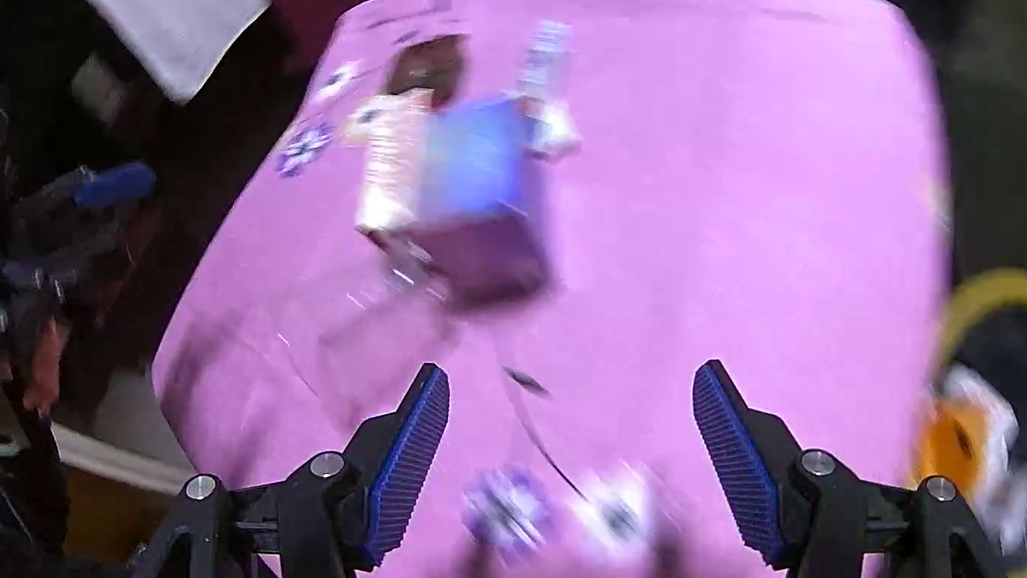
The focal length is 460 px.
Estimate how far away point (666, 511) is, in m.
0.200
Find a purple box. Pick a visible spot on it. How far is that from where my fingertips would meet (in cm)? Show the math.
Where the fingertips would meet: at (568, 388), depth ≈ 12.9 cm
Purple box: at (479, 207), depth ≈ 21.5 cm
Forward = object depth - fingertip depth = 21.5 - 12.9 = 8.6 cm
Right of the fingertips ≈ -4.1 cm
Down from the fingertips ≈ -6.2 cm
Total distance = √(forward² + right² + down²) = √(8.6² + (-4.1)² + (-6.2)²) = 11.4 cm
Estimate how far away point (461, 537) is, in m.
0.218
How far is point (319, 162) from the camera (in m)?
0.407
